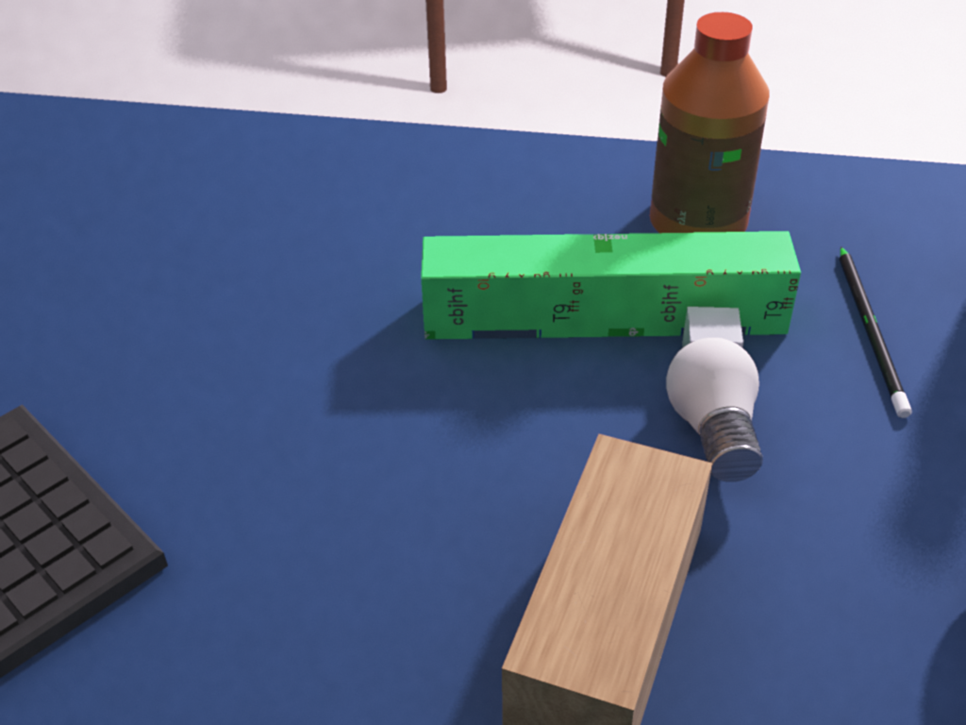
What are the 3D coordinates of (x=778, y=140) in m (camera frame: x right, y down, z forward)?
(0.453, -0.340, 1.888)

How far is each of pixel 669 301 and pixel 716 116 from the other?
0.342 ft

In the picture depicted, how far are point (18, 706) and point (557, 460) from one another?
0.268 meters

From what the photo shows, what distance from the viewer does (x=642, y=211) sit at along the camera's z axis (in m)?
0.753

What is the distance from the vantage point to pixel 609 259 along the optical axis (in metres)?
0.651

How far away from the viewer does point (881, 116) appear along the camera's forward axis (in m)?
1.930

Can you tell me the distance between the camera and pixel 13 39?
214.1cm

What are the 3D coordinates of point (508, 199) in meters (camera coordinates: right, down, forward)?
(0.016, -0.101, 0.764)

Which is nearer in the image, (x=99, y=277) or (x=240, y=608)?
(x=240, y=608)

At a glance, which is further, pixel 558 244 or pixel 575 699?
pixel 558 244

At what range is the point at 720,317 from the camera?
644 mm

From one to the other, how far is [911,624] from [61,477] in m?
0.394

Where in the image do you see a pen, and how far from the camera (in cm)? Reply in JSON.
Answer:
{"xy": [874, 336], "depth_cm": 66.1}

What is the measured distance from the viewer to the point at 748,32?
2.143 ft

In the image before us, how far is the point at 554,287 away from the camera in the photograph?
2.125 feet

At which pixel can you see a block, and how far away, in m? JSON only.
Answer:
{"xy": [607, 590], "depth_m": 0.496}

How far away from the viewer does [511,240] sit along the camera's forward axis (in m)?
0.664

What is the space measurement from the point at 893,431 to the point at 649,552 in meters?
0.182

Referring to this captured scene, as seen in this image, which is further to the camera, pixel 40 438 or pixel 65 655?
pixel 40 438
